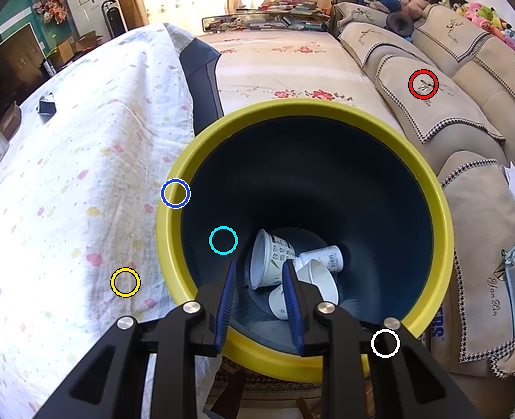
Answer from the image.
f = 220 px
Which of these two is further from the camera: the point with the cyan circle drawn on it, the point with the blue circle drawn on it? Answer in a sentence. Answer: The point with the cyan circle drawn on it, by depth.
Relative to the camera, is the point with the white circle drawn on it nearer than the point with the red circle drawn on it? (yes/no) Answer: Yes.
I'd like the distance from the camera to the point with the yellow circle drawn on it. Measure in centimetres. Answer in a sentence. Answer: It's roughly 10.6 centimeters from the lens.
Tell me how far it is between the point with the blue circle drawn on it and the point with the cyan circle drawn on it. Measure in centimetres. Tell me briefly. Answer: About 7.2 centimeters apart.
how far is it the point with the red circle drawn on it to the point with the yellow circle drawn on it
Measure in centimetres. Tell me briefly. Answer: 109.9 centimeters or so.
